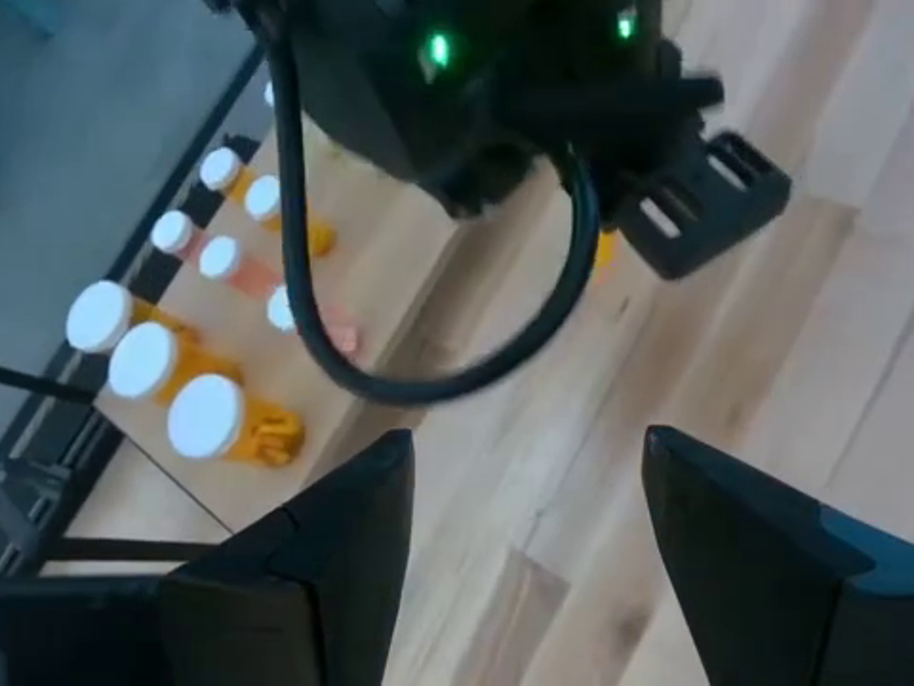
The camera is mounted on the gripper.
Relative to my fingertips, how far to the side is the bottle located at 225,425?
=> Left 13.7cm
What's the along-axis gap between the gripper tips and the bottle located at 225,425?
=> About 18.7cm
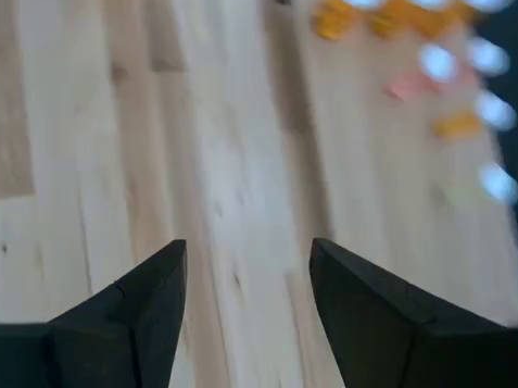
Relative to my fingertips, how far to the side is the white cap located at 496,112?
=> Right 23.8cm
What's the along-axis gap between the gripper tips and the white cap located at 496,112?
=> About 22.3cm
